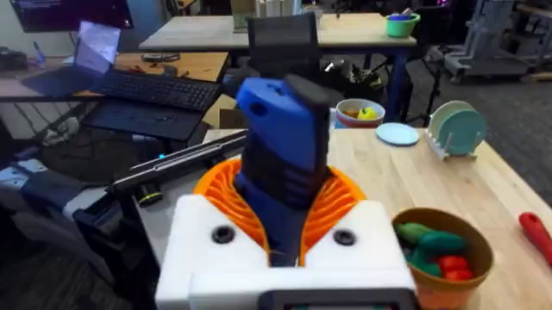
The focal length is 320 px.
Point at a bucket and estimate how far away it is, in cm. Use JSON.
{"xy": [399, 27], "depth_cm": 213.9}
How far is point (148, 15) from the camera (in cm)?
280.9
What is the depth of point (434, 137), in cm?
82.1
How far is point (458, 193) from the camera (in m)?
0.68
